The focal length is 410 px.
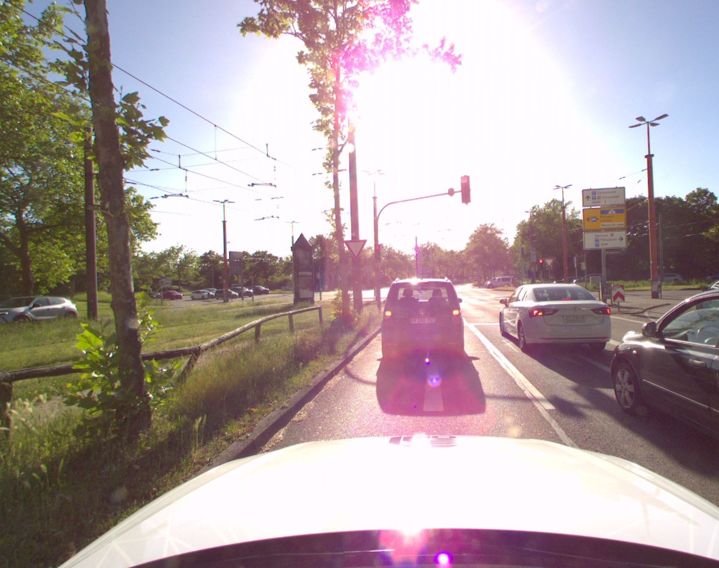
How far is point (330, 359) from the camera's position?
7.71 m

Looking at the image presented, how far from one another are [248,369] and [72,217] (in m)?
31.1

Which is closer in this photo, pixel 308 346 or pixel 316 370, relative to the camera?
pixel 316 370

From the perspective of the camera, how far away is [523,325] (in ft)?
27.3

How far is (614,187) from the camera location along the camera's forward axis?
792 inches

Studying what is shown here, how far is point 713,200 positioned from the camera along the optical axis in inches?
2239

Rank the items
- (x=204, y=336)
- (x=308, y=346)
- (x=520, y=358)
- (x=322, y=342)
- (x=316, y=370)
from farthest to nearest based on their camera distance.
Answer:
(x=204, y=336) > (x=322, y=342) > (x=308, y=346) > (x=520, y=358) > (x=316, y=370)

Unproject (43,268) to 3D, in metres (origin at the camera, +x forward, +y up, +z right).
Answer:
(36.37, 1.17, -24.48)

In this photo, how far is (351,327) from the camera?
40.9ft

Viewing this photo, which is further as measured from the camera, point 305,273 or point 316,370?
point 305,273

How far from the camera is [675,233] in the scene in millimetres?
53732

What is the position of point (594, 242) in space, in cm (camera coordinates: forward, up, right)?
(2055, 223, 1270)

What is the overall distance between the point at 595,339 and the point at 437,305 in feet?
10.5

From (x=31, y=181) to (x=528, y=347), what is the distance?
34.4 m

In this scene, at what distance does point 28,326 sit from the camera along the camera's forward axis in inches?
655

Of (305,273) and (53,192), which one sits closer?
(53,192)

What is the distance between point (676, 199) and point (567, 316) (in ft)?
248

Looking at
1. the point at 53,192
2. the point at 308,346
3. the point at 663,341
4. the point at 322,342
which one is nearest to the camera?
the point at 663,341

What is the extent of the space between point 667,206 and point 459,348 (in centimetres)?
6538

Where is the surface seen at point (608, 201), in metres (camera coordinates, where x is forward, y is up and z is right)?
(20.26, 4.32, 13.39)

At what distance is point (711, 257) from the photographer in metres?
54.8

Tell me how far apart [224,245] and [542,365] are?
51.5 metres

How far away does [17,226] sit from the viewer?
97.5ft
